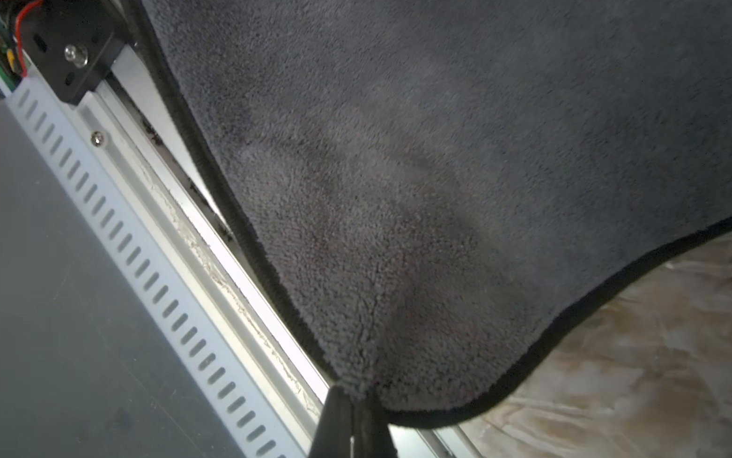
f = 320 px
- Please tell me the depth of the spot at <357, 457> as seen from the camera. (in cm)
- 7.0 centimeters
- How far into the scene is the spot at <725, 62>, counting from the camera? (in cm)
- 13.7 centimeters
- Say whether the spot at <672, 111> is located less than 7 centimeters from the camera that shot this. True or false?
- False
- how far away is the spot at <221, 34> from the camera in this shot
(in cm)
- 12.3 centimeters
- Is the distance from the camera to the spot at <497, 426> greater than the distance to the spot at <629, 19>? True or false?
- True
